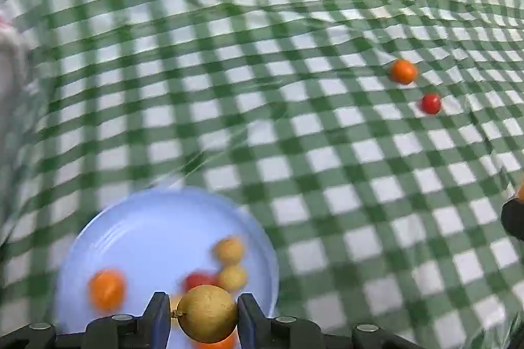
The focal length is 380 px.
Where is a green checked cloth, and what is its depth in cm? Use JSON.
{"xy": [216, 29], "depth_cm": 54.5}
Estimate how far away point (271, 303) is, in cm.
30.5
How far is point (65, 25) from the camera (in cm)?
52.3
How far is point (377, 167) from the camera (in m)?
0.403
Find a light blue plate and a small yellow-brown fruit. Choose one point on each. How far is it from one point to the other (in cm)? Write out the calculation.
Light blue plate: pixel (160, 234), depth ≈ 36.6 cm
Small yellow-brown fruit: pixel (205, 312), depth ≈ 13.5 cm
Offset across the image ≈ 4.6 cm
Depth offset = 36.6 − 13.5 = 23.1 cm
Total distance = √(offset across the image² + depth offset²) = √(4.6² + 23.1²) = 23.6 cm
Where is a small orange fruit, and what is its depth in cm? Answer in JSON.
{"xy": [107, 287], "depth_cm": 31.5}
